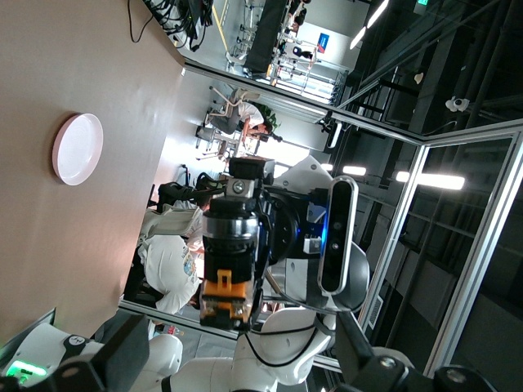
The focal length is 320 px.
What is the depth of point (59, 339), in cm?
81.1
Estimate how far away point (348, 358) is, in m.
0.13
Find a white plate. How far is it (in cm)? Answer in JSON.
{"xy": [78, 142], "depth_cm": 76.2}
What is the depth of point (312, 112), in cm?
141.1
